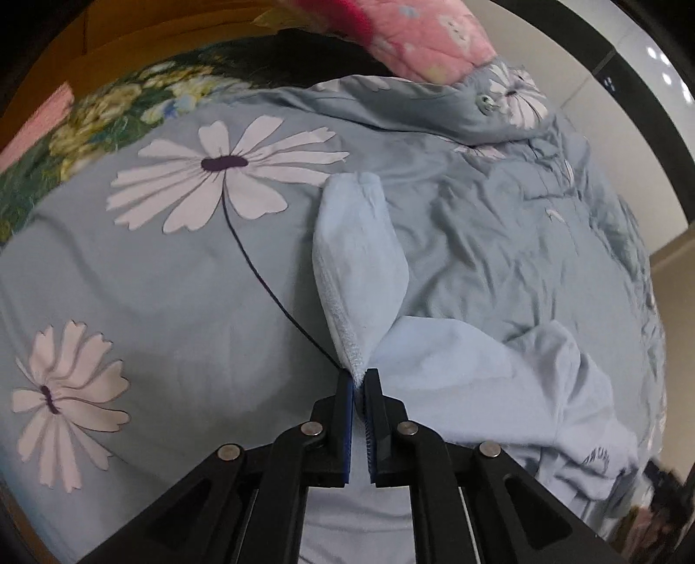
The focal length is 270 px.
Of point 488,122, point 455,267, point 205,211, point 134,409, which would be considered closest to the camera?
point 134,409

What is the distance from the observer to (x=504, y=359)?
0.617 feet

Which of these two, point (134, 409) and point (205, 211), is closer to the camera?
point (134, 409)

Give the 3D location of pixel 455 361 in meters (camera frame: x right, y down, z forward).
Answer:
(0.073, 0.040, 0.174)

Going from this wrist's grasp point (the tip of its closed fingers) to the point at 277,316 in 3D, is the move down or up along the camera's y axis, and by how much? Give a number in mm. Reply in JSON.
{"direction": "up", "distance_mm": 26}

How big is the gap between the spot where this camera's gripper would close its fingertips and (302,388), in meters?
0.062

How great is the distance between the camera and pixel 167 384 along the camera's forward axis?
0.482 ft

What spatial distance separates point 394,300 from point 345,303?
0.112 feet

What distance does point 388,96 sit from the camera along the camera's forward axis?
0.900 feet

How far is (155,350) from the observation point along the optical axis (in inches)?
5.96

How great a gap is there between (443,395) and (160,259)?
23.7cm

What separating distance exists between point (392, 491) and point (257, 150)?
0.343 metres

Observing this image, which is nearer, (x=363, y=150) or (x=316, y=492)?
(x=316, y=492)

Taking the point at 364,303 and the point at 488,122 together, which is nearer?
the point at 364,303

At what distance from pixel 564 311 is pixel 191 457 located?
438 mm

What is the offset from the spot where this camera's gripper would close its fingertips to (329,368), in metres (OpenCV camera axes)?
(-0.015, 0.012, 0.056)

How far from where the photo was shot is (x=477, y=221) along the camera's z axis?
25.6 centimetres

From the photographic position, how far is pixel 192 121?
0.751ft

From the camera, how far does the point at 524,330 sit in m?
0.248

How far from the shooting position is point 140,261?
0.547ft

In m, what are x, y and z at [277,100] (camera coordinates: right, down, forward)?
(-0.100, -0.275, 0.275)

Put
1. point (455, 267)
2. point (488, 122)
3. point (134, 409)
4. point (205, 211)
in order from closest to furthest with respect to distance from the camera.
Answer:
point (134, 409)
point (205, 211)
point (455, 267)
point (488, 122)

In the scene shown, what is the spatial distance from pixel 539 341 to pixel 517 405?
0.074 m

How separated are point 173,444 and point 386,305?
176mm

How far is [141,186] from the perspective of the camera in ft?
0.612

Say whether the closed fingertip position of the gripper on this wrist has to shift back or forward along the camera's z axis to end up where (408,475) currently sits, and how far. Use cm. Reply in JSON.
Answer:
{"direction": "back", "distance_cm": 6.9}

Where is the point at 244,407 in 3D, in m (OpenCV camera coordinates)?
(-0.071, 0.069, 0.159)
